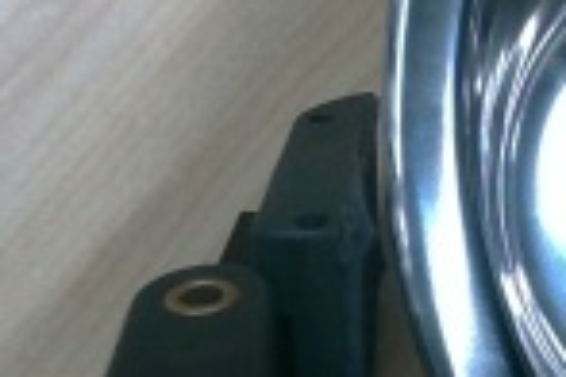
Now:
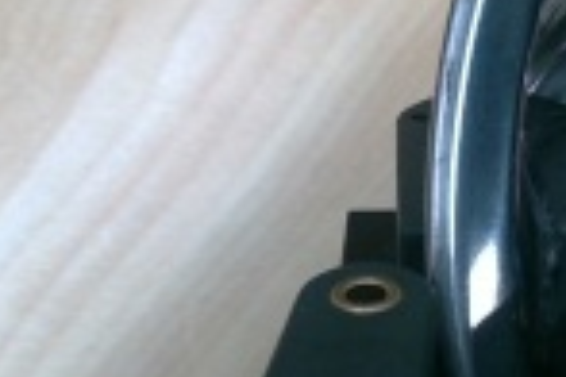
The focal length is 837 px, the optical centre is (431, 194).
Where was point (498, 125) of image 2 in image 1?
moved
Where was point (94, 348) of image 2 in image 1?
out of view
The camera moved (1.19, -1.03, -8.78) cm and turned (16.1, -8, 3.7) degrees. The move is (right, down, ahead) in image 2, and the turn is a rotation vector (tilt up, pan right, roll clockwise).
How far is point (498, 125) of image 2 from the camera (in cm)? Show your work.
In image 1: it moved, so can't triangulate
Estimated depth ≈ 8.2 cm
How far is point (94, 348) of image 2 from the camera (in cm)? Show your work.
In image 1: out of view, so can't triangulate
Estimated depth ≈ 19.2 cm
